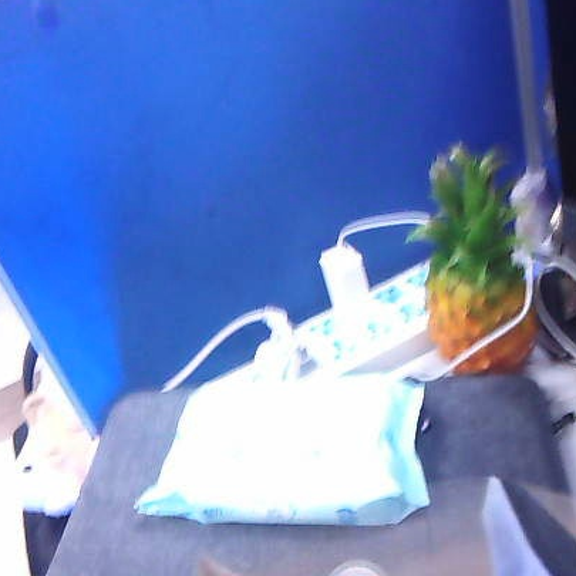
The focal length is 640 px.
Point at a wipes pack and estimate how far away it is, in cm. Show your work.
Pixel: (289, 467)
Opposite edges: (169, 450), (414, 450)
Apparent span = 414 - 169 = 245 px
Real span ~ 21.5 cm
Distance = focal length * real span / apparent span = 640 * 21.5 / 245 = 56.2 cm
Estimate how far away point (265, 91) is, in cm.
62.7
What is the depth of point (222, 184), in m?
0.643
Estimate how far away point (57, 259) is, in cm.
60.4
